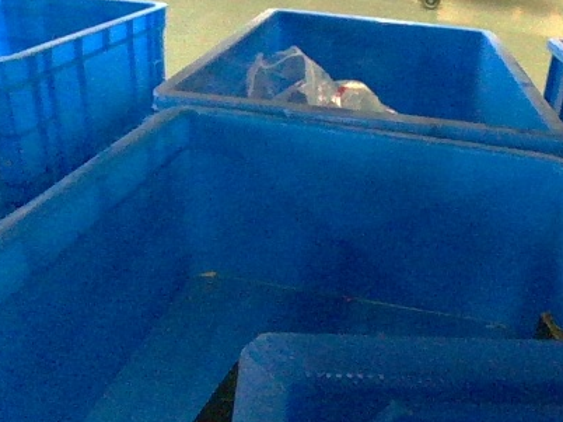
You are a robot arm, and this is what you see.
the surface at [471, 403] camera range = 6 cm
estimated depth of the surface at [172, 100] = 48 cm
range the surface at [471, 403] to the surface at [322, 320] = 42 cm
